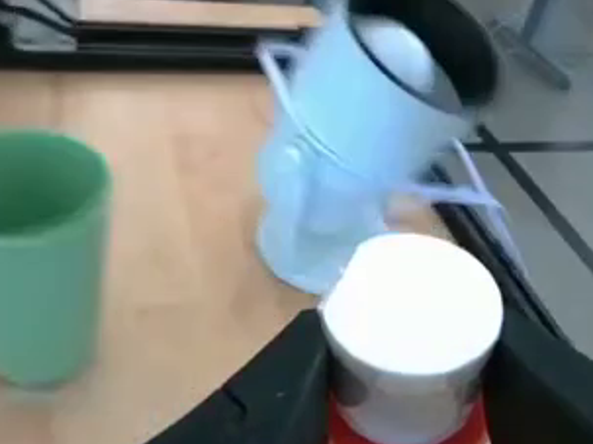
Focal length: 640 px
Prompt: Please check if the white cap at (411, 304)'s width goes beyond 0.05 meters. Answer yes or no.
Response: No

